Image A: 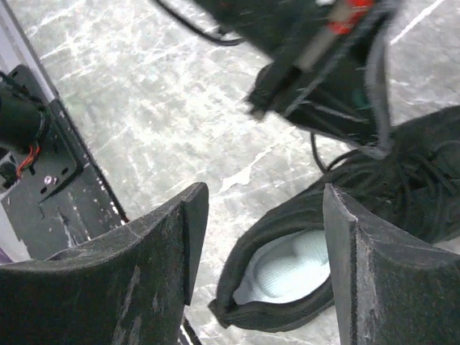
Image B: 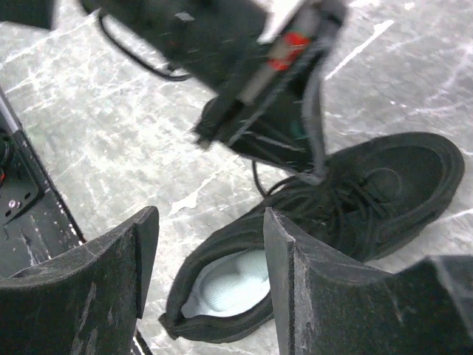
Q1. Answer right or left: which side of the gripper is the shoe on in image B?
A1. Right

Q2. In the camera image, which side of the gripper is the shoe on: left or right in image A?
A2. Right

